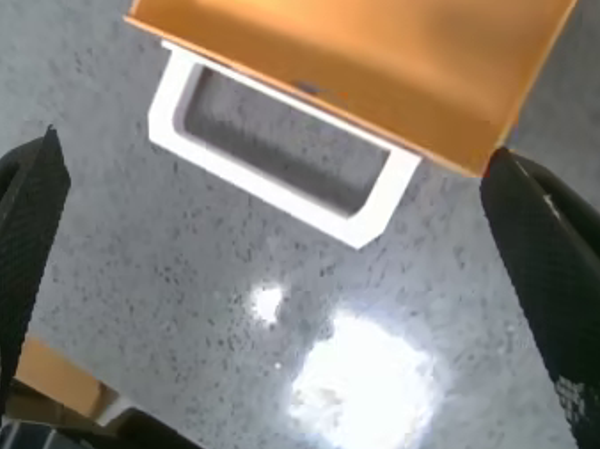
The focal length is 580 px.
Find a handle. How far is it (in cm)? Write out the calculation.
Location: (354, 228)
Opposite edges: (158, 88), (395, 206)
Size in the image = sqrt((395 - 158)^2 + (206 - 88)^2) = 265 px
Physical size ≈ 14.5 cm
Distance from the camera = focal length * physical size / size in the image = 580 * 14.5 / 265 = 31.7 cm
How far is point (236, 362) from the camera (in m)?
0.360
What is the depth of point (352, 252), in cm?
33.4
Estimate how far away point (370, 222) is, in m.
0.293
